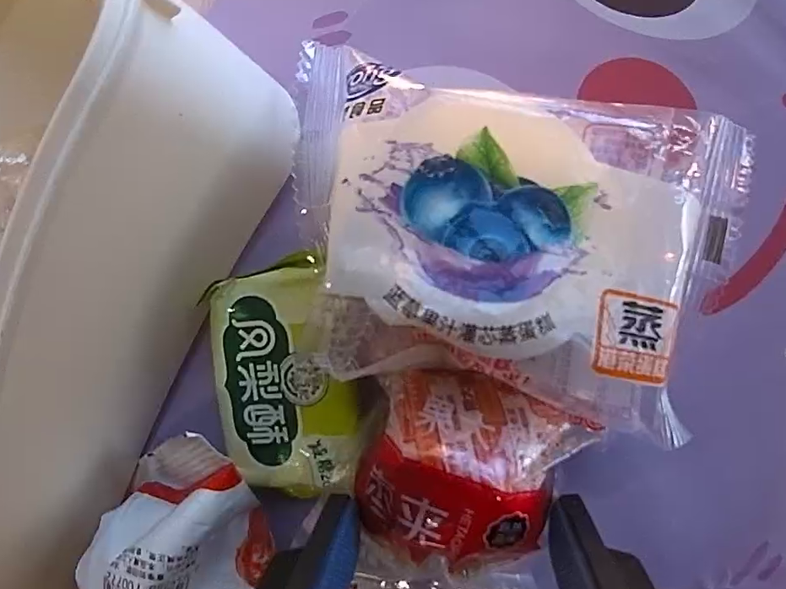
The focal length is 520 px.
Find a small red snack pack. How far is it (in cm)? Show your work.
Location: (452, 501)
Opposite edges: (381, 437), (545, 512)
Apparent span = √((545 − 381)² + (512 − 437)²) = 180 px
True span ≈ 3.9 cm
Depth = focal length × true span / apparent span = 520 × 3.9 / 180 = 11.3 cm
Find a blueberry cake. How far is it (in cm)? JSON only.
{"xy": [495, 248], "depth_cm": 9.1}
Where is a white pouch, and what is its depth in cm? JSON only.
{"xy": [174, 543], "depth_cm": 10.4}
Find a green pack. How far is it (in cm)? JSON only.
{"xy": [275, 383], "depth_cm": 13.0}
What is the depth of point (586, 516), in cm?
10.2
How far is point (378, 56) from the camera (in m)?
0.128
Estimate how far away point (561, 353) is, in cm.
9.7
